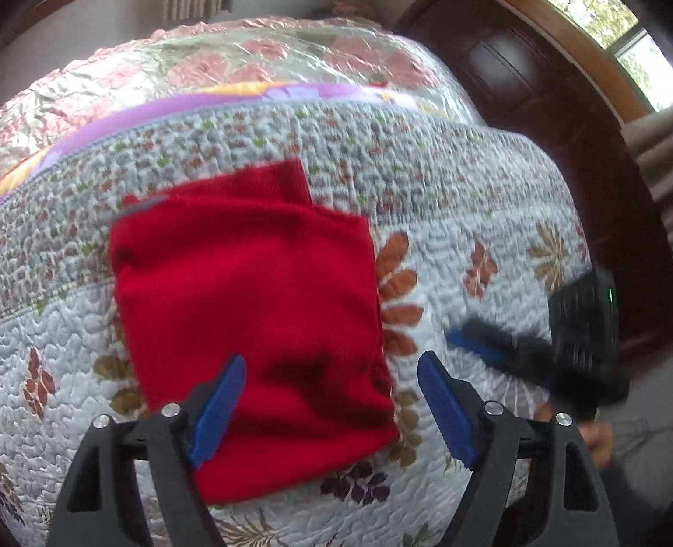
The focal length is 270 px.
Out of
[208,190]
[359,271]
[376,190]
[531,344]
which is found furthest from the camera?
[376,190]

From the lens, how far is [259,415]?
185mm

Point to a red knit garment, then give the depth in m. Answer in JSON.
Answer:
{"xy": [254, 317], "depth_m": 0.204}

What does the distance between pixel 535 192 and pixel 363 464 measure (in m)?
0.501

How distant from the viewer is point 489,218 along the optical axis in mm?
348

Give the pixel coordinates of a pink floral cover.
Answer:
(244, 50)

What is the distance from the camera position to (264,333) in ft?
0.667

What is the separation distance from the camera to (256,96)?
248mm

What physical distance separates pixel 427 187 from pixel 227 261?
0.253m

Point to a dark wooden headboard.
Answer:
[550, 94]

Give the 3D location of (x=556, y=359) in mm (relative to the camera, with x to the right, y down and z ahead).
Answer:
(148, 56, 127)

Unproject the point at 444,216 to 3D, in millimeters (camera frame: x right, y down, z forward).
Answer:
(144, -77, 333)

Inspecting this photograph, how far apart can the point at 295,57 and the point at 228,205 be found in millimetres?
792

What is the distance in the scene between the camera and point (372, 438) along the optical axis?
0.217 meters

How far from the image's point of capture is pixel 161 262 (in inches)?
7.04

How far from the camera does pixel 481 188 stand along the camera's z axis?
0.352 meters

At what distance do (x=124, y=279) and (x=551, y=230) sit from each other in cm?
59.6

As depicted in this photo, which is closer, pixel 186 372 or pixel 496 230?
pixel 186 372

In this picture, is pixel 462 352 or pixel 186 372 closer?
pixel 186 372

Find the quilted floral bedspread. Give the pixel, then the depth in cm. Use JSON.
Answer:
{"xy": [485, 204], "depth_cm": 35.0}

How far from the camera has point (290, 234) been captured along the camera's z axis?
22.9 centimetres
